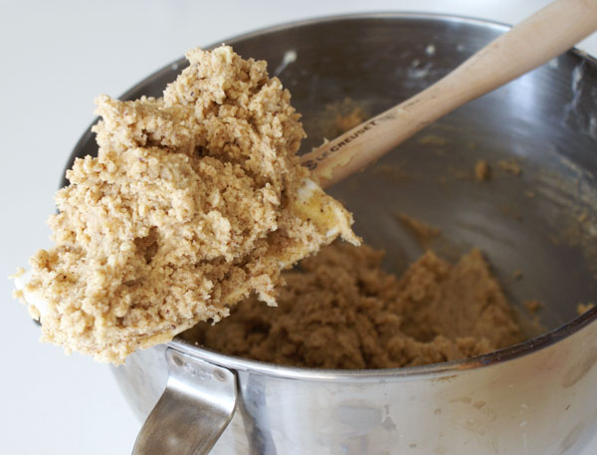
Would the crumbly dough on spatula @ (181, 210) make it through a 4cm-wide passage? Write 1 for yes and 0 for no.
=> 0
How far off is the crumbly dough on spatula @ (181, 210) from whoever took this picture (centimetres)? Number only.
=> 29.4
